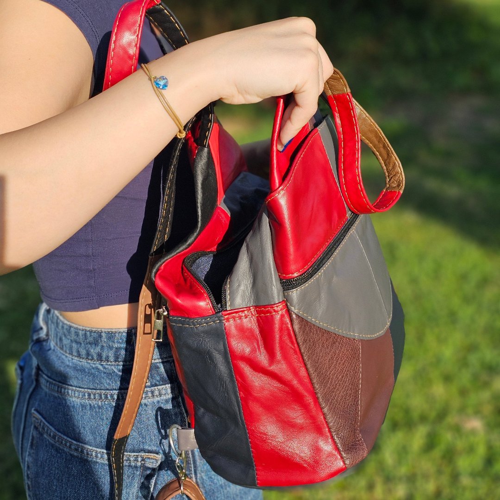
<question>What depth does the camera see the metal key ring near (171, 440) at? Roughly is fine.</question>
<answer>74 cm</answer>
<question>Find the distance between the gray leather panel near (215, 397) and the camera. Roughly is fine.</question>
<answer>70 cm</answer>
<question>How far does the camera sit from the bracelet near (162, 100)? Roughly is fine.</question>
<answer>63 cm</answer>
<question>How far is the belt loop near (40, 323) from me, looking through this camera? Roughly is fine.</question>
<answer>85 cm</answer>
<question>how far is the bracelet near (162, 100) from the metal key ring near (171, 440) in real life
Roughly is fine.</question>
<answer>29 cm</answer>
